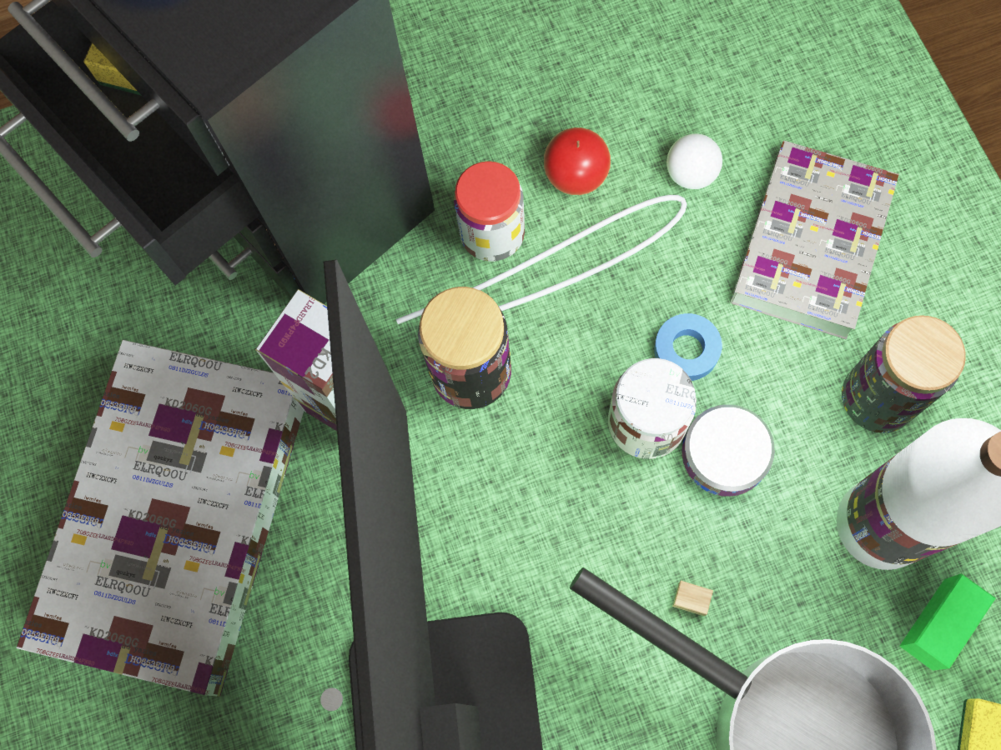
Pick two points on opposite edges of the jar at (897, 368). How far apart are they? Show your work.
True size ~ 7.0 cm
Edge pixels: (874, 345), (932, 403)
Size in pixels = sqrt((932 - 874)**2 + (403 - 345)**2) = 82 px
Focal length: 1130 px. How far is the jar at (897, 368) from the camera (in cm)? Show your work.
Depth = focal length * true size / size in pixels = 1130 * 7.0 / 82 = 96.5 cm
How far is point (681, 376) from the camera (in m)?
1.035
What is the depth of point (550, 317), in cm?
116.0
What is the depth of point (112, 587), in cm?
104.4
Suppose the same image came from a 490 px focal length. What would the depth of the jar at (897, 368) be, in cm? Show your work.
Depth = focal length * true size / size in pixels = 490 * 7.0 / 82 = 41.8 cm
